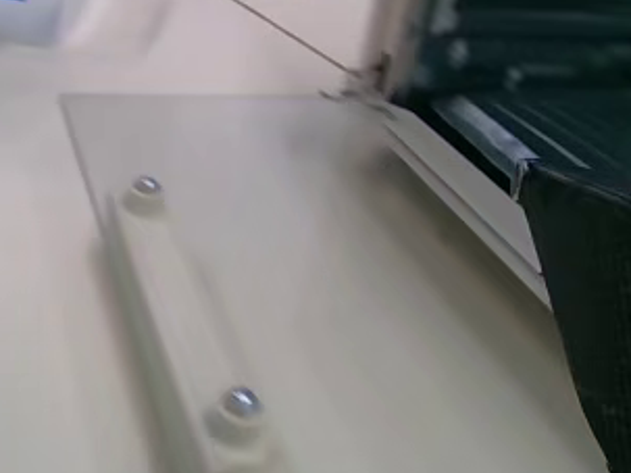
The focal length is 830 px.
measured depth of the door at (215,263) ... 304 mm
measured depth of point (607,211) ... 87 mm
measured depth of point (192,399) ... 228 mm
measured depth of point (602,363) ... 89 mm
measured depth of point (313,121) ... 425 mm
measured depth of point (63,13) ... 454 mm
